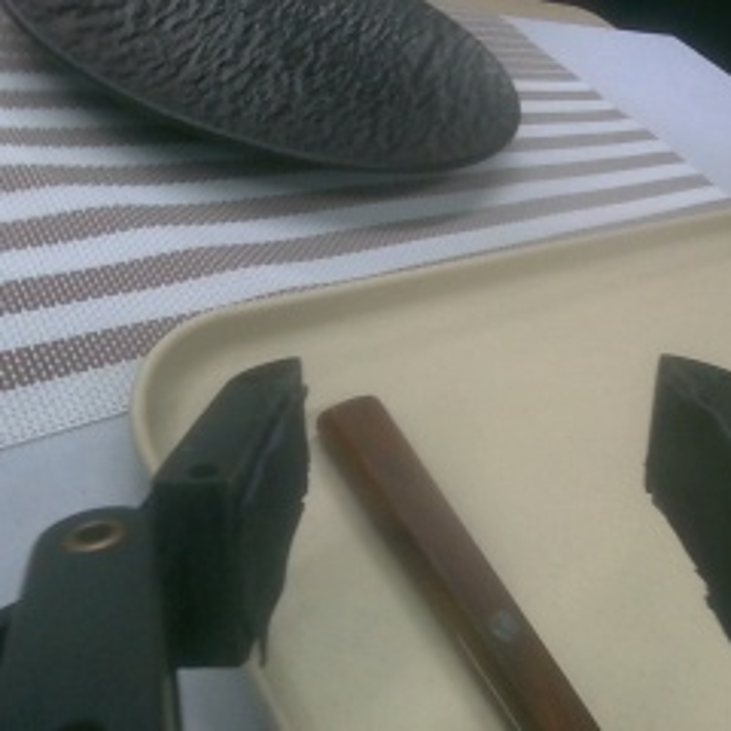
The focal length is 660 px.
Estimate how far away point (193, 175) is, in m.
0.219
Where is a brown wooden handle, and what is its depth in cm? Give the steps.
Position in the image: (388, 479)
Edges: (426, 592), (481, 554)
Size in the image = sqrt((481 - 426)^2 + (592 - 554)^2) = 67 px
Physical size: about 1.4 cm
Distance from the camera = focal length * physical size / size in the image = 660 * 1.4 / 67 = 13.8 cm
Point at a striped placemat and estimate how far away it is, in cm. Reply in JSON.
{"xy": [13, 226], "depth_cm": 17.6}
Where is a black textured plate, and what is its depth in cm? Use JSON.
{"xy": [339, 83], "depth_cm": 28.2}
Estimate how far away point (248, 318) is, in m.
0.168
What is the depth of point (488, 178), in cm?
28.7
